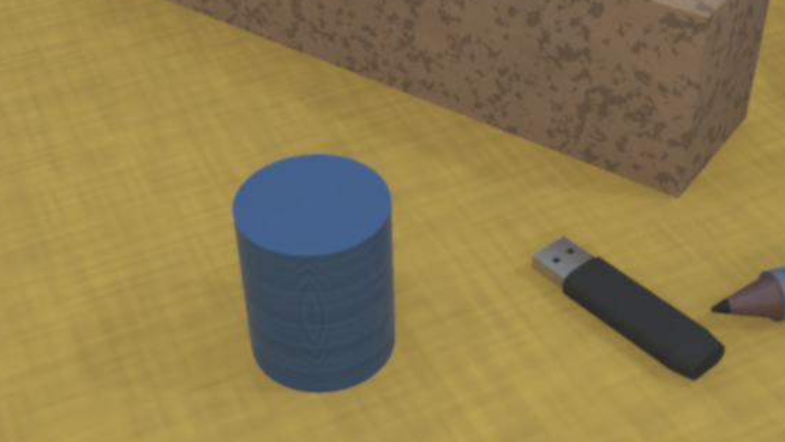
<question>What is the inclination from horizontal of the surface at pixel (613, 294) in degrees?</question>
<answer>2</answer>
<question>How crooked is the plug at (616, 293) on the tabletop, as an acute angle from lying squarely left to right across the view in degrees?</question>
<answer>50</answer>
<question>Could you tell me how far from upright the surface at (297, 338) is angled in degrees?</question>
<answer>0</answer>
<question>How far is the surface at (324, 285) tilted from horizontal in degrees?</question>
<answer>90</answer>
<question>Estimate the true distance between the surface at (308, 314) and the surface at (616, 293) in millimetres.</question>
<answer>81</answer>
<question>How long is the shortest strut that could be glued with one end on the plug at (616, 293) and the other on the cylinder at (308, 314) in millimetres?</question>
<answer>41</answer>
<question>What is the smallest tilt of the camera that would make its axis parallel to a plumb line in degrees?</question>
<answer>49</answer>
